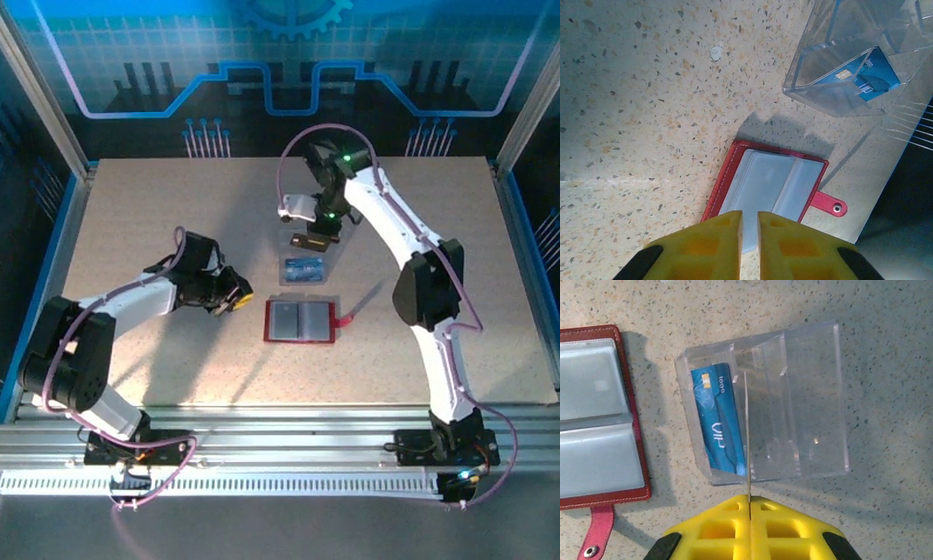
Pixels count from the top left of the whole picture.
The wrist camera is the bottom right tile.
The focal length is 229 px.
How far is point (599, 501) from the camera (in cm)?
21.2
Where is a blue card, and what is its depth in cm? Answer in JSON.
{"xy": [718, 420], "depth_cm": 17.5}
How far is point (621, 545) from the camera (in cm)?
23.1
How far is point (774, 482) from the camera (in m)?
0.23
